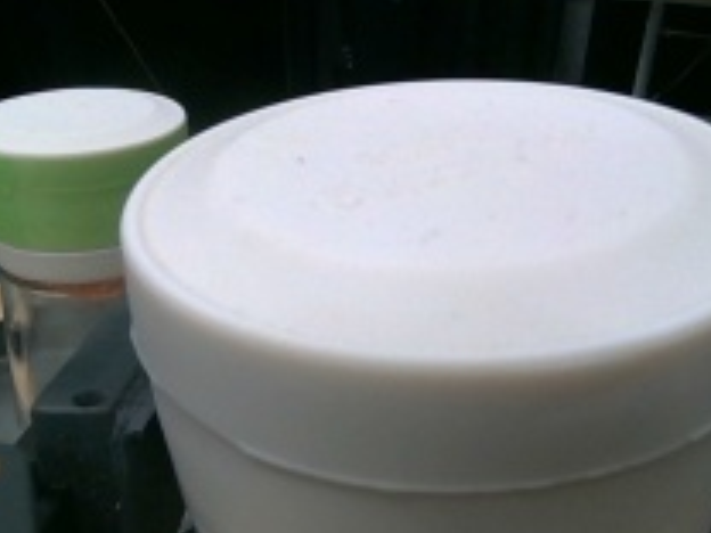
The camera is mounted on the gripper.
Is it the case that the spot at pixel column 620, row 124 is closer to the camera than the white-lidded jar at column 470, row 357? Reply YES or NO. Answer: NO
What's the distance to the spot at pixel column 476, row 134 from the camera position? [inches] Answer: Close to 3.0 inches.
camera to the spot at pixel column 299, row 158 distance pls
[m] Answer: The spot at pixel column 299, row 158 sits about 0.073 meters away.
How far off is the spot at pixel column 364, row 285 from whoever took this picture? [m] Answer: Roughly 0.056 meters from the viewpoint.
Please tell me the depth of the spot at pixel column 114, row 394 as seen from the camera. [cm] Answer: 7.3 centimeters.
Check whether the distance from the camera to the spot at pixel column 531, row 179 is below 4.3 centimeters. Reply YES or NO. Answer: NO
